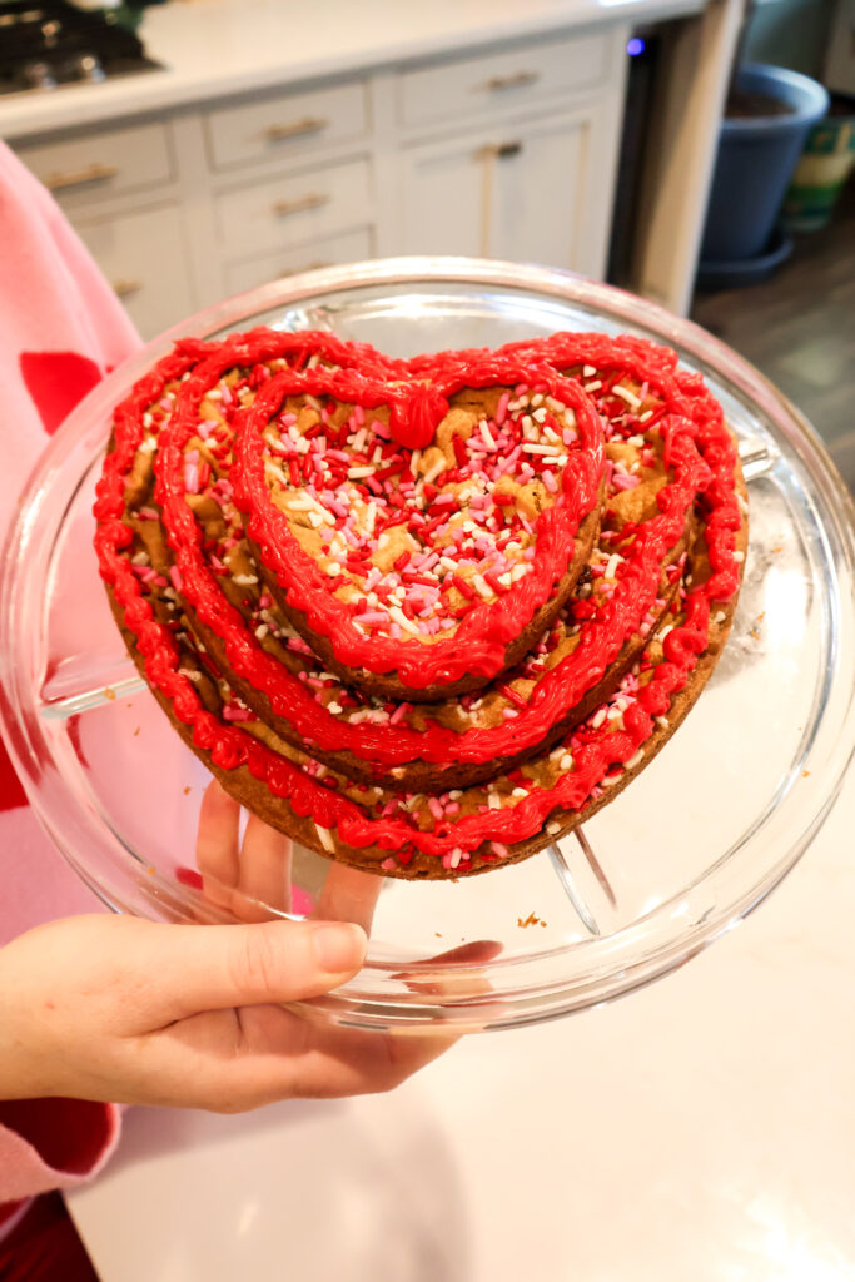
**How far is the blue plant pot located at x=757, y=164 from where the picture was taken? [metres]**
2.759

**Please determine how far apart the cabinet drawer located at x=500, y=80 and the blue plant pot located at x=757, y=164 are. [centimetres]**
85.8

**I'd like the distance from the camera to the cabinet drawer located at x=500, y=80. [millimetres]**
2126

